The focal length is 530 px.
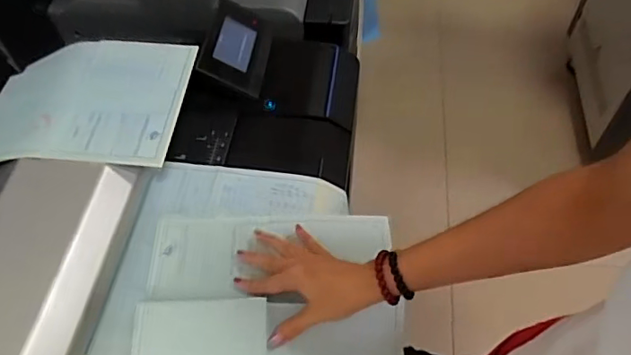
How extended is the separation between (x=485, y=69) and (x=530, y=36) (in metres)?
0.203

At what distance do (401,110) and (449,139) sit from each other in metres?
0.204

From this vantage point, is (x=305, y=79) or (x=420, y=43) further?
(x=420, y=43)

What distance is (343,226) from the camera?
0.676 metres

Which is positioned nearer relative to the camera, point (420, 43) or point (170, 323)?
point (170, 323)

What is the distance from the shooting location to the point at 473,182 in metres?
1.983

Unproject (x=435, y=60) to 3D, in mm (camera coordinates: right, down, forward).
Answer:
(480, -468, 2137)

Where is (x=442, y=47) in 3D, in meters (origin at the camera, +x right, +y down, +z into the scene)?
(0.511, -0.525, 2.164)

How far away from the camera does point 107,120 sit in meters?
0.690

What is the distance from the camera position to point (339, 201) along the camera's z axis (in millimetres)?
719

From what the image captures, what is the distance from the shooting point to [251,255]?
636 millimetres

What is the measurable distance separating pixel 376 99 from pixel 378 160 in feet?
0.765

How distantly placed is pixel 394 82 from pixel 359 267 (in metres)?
1.568

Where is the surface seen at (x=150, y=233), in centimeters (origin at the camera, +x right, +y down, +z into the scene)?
(-21.5, 7.3, 68.8)

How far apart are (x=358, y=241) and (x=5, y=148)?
46.6 centimetres

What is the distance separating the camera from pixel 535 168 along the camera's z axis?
1.954m

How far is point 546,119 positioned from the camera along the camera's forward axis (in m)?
1.931

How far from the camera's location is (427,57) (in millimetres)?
2137

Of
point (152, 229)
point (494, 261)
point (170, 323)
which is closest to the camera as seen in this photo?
point (494, 261)

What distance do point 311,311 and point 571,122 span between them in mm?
1670

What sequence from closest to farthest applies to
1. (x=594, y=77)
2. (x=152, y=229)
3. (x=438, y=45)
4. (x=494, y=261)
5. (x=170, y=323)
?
(x=494, y=261) → (x=170, y=323) → (x=152, y=229) → (x=594, y=77) → (x=438, y=45)

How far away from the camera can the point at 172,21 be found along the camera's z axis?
3.409 feet

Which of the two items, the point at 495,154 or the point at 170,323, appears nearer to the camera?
the point at 170,323
